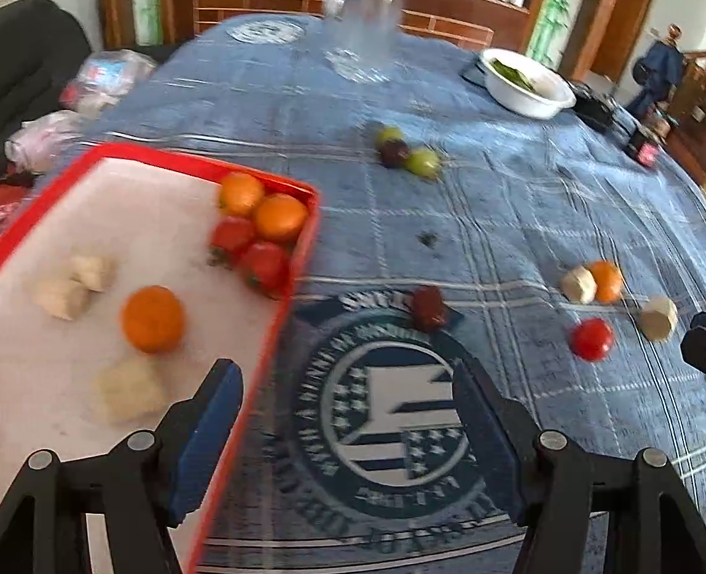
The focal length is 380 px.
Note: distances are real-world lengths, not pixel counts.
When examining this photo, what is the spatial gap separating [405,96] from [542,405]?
39.4cm

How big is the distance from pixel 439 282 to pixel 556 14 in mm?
1400

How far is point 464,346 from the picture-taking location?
0.760ft

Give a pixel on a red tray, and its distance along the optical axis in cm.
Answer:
(305, 231), 23.5 cm

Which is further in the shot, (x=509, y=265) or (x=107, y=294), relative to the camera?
(x=509, y=265)

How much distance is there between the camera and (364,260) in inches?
10.27

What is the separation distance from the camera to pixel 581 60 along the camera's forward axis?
3.276 ft

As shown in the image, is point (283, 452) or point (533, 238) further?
point (533, 238)

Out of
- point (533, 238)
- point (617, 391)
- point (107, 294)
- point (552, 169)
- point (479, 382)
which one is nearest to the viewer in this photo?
point (479, 382)

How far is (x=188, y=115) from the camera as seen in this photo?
12.32 inches

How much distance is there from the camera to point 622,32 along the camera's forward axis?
3168mm

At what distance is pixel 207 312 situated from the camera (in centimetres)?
21.0

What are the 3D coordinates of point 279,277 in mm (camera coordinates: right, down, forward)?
(-42, -5, 211)

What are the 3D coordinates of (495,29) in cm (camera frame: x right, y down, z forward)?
(46.9, -82.2, 95.4)

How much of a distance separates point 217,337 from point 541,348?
209 millimetres

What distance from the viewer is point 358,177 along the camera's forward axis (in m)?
0.316

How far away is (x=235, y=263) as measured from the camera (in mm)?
224

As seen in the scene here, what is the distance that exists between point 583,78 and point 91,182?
150.5 centimetres
